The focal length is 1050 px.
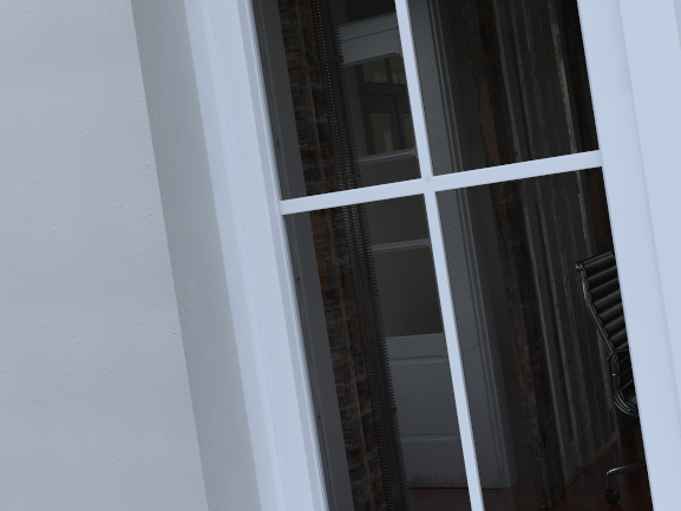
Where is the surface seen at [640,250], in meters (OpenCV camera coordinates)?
(0.40, -0.01, 1.37)

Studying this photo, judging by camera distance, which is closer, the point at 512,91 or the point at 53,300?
the point at 53,300

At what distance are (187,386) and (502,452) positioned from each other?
10.3 ft

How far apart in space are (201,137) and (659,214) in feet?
2.44

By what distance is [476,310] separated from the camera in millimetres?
4805

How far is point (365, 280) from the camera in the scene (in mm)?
3455

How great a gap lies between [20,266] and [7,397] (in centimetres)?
28

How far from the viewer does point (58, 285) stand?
2.10 m

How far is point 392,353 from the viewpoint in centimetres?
506

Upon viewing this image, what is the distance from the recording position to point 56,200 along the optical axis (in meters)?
2.08

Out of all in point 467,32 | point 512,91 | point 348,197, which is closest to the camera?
point 348,197

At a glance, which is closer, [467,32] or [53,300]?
[53,300]

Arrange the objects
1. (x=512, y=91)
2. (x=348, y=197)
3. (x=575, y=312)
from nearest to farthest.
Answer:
(x=348, y=197), (x=512, y=91), (x=575, y=312)

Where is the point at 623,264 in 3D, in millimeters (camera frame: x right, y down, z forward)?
(379, 13, 1383)

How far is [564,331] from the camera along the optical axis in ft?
16.1

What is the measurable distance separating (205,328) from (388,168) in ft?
11.1

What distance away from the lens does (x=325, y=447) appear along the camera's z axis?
10.6ft

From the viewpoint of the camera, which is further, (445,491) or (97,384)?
(445,491)

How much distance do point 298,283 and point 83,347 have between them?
1187 millimetres

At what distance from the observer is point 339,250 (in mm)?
3383

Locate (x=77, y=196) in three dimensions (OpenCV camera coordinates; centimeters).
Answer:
(-51, -12, 205)

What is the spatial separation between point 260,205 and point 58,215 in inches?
23.0

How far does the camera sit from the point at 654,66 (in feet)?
4.31
